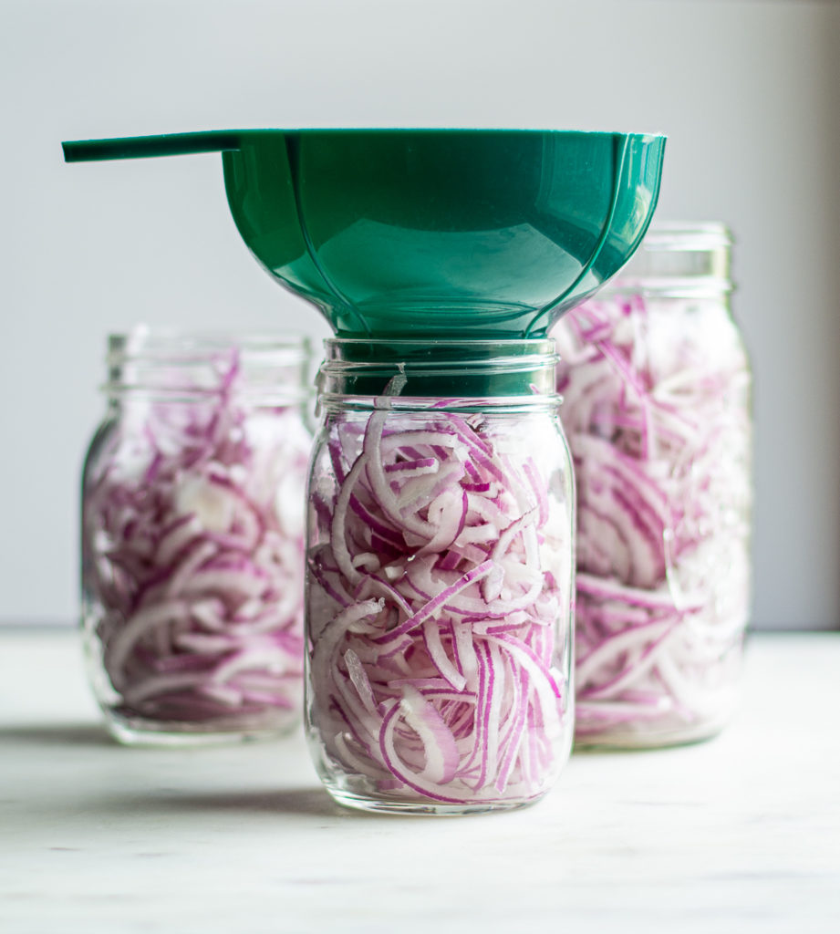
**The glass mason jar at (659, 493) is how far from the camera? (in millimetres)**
Estimated at 702 mm.

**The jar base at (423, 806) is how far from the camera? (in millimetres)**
Estimated at 623 mm.

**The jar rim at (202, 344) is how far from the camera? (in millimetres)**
Estimated at 745 mm.

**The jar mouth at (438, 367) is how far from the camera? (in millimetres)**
Estimated at 615 mm.

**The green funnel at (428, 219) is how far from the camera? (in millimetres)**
Estimated at 591 mm.

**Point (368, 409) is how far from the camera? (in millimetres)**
Estimated at 628 mm.

